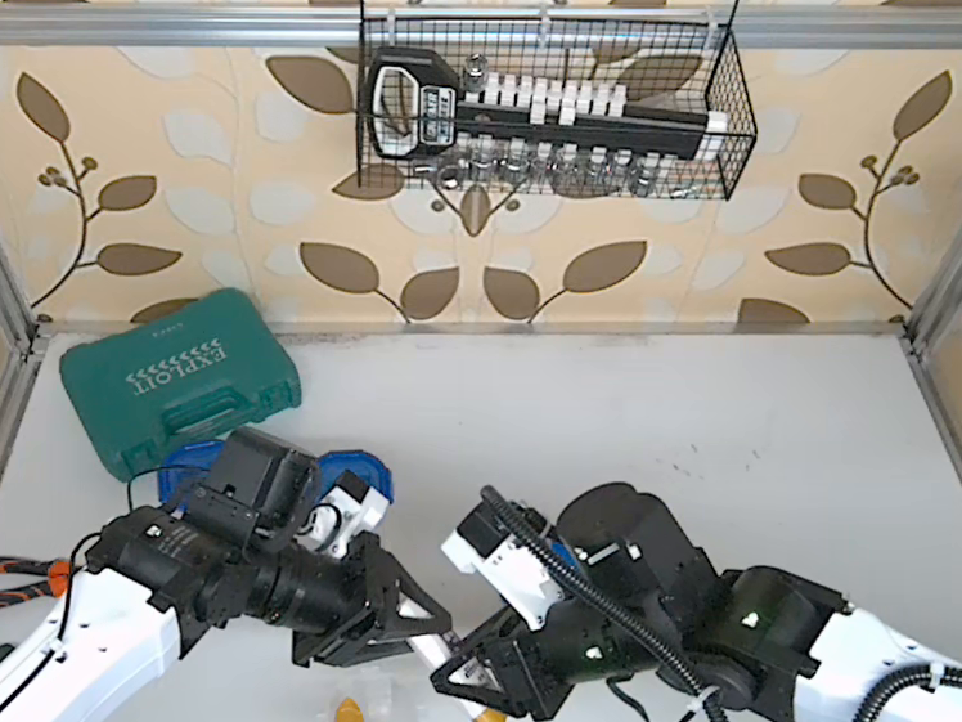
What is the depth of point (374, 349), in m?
1.23
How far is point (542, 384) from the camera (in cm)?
125.0
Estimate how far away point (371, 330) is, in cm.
125.5
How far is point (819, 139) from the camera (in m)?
1.05
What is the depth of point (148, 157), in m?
1.08
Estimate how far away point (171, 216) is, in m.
1.14
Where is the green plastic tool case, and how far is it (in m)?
(133, 397), 1.109 m
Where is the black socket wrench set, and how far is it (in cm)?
(467, 115), 86.4 cm
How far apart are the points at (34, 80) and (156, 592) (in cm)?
71.7
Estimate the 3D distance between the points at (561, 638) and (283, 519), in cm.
20.6
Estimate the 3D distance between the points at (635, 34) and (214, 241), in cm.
54.9
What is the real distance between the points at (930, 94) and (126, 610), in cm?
97.8
